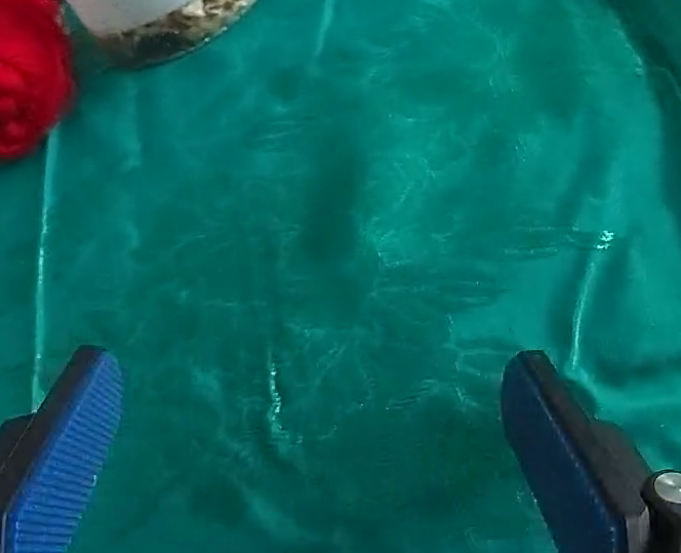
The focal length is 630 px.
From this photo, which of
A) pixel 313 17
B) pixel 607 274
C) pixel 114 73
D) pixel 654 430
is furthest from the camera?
pixel 114 73

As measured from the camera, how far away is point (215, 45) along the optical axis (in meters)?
0.226

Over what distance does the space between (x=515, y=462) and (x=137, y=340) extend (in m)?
0.102

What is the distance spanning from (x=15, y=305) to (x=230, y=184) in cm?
8.3

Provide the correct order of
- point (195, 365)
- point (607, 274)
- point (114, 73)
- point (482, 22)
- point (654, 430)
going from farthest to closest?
point (114, 73) > point (482, 22) > point (195, 365) > point (607, 274) > point (654, 430)

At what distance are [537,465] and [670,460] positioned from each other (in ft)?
0.110

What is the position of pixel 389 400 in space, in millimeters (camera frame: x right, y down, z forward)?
(11, 27, 136)

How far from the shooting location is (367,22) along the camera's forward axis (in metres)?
0.203

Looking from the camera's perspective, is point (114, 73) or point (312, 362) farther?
point (114, 73)

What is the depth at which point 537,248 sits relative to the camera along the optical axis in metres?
0.142

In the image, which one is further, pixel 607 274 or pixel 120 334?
pixel 120 334

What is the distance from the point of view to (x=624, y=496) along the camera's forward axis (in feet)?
0.246

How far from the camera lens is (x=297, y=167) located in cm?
17.9

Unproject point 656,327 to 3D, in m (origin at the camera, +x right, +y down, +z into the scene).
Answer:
(0.067, 0.013, 0.122)

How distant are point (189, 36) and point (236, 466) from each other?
0.164 metres

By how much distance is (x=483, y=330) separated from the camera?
13.6 centimetres

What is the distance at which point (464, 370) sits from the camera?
0.134m

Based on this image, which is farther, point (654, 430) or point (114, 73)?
point (114, 73)

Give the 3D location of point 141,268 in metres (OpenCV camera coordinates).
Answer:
(-0.058, -0.002, 0.179)

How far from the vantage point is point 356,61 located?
0.194 meters

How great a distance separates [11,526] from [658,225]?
0.139 metres

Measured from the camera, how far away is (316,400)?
141 mm

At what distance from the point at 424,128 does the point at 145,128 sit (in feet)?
0.338
